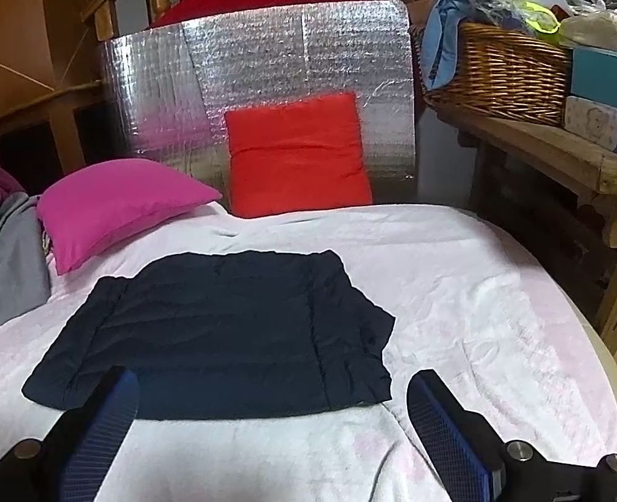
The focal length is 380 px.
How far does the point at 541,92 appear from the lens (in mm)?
682

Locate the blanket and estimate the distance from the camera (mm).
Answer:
(469,324), 547 mm

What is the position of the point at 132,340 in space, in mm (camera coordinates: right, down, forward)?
(-238, 122, 472)

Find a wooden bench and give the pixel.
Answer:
(606, 174)

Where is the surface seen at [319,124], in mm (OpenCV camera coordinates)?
(38, -375, 1096)

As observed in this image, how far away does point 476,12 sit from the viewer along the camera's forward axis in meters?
0.648

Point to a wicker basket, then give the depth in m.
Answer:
[500,75], 0.702 m

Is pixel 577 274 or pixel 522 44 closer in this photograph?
pixel 522 44

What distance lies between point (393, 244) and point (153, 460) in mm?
608

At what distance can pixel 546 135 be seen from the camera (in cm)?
61.1

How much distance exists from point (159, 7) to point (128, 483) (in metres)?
1.293

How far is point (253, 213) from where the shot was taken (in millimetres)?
1005

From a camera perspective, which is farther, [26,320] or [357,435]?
[26,320]

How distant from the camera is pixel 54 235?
2.257ft

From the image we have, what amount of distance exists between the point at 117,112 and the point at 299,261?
919 mm

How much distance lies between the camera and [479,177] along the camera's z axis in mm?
1220

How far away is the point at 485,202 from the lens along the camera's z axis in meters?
1.231

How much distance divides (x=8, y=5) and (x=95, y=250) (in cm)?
88.2

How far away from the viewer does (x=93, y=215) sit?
0.711m

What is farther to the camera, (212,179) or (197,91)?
(212,179)
